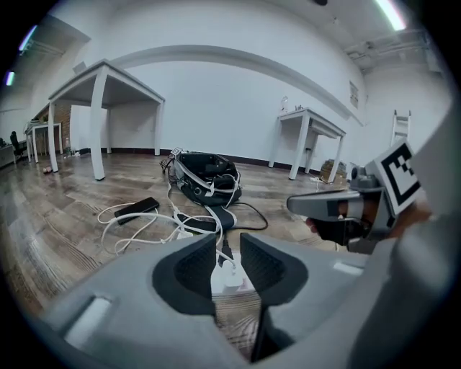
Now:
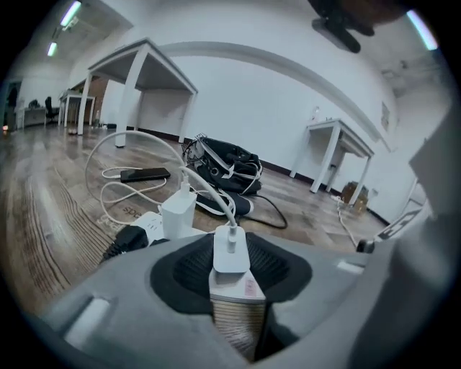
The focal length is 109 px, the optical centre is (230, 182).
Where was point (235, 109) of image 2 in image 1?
[205, 111]
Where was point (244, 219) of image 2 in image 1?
[231, 230]
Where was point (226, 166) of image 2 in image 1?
[207, 185]
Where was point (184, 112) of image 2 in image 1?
[155, 124]
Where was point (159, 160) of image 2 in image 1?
[143, 186]
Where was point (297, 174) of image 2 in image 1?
[275, 163]
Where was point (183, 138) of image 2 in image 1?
[158, 150]
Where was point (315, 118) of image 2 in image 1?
[285, 108]
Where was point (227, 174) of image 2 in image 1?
[209, 191]
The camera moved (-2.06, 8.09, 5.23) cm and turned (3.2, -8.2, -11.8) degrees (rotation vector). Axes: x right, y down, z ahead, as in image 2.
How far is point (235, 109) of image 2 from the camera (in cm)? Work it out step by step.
Same point in image 1: (205, 111)
Lens distortion: too large to triangulate
Estimated depth ≈ 123.4 cm
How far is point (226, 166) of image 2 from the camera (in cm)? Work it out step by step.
Same point in image 1: (207, 185)
Lens distortion: small
Corrected for the turn = (207, 185) rotated by (-3.2, 8.2, 11.8) degrees = (222, 188)
Disparity in y = 188 - 166 = 22 px
Pixels from centre = 188 - 182 = 6 px
Depth = (focal length * move down - pixels from centre * move ahead) / disparity = (109 * 8.09 - 6 * 5.23) / 22 = (881.81 - 31.38) / 22 = 850.43 / 22 = 38.7 cm
